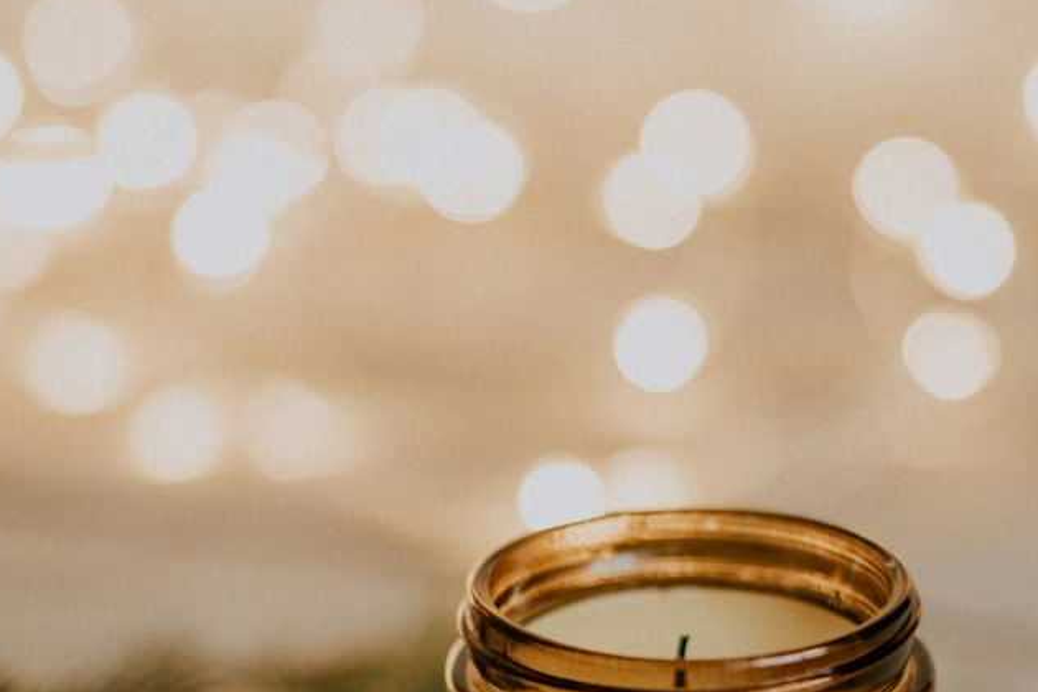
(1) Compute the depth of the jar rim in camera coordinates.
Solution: About 553 mm
